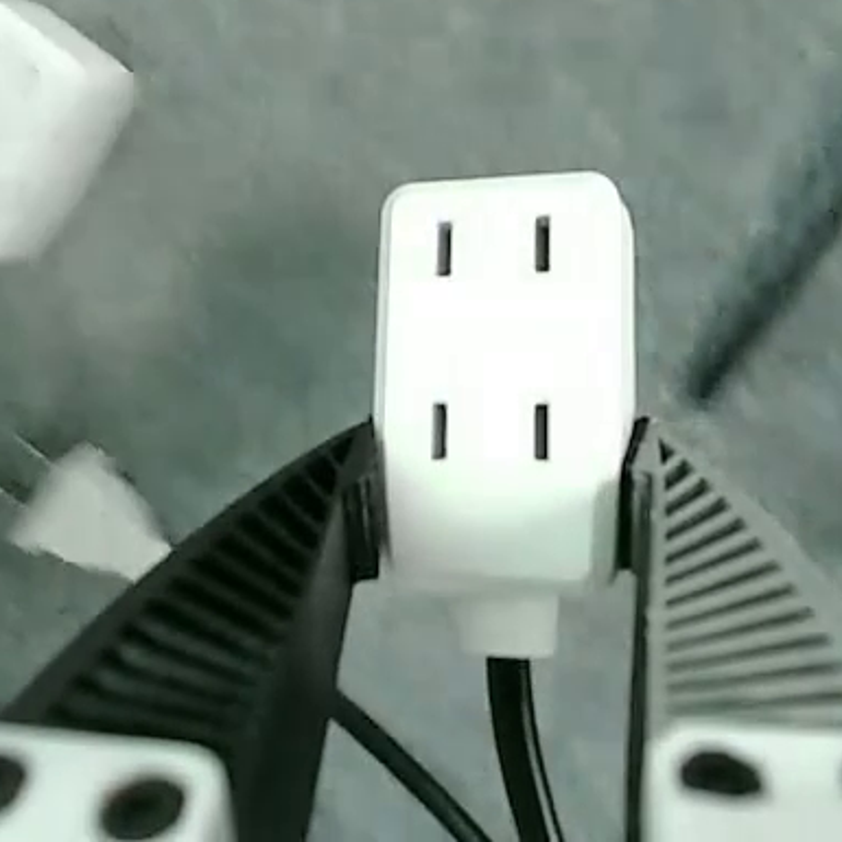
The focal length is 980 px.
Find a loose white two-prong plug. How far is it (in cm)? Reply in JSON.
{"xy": [79, 517], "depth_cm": 20.5}
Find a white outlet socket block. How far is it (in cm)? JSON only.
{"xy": [504, 342], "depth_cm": 12.3}
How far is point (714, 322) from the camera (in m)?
0.187
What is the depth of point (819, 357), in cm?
18.3
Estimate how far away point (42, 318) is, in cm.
21.7
